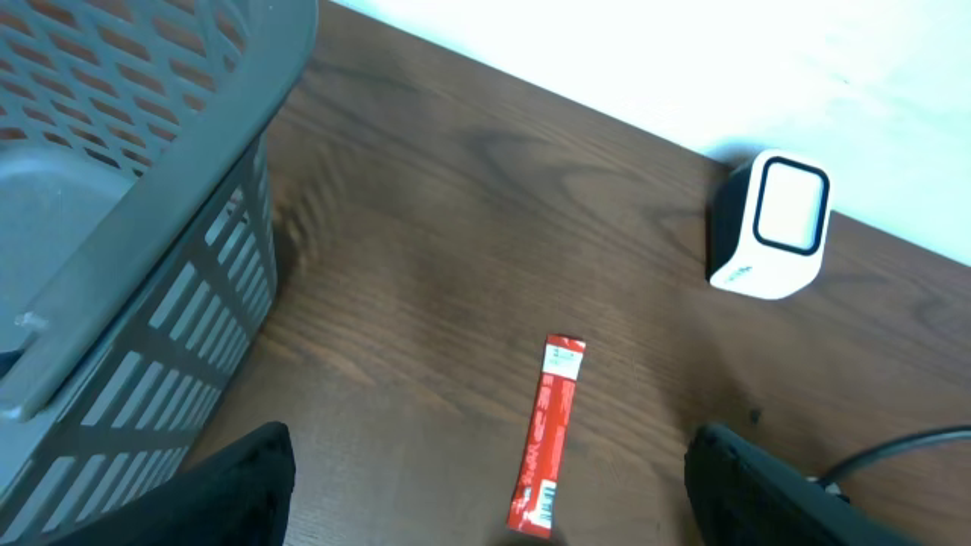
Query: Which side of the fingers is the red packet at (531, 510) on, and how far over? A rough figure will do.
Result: right: 3 centimeters
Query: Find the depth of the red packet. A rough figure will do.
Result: 38 centimeters
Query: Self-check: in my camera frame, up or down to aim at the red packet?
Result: down
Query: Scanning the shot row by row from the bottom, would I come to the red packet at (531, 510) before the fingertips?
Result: yes
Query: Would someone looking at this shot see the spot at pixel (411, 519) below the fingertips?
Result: yes
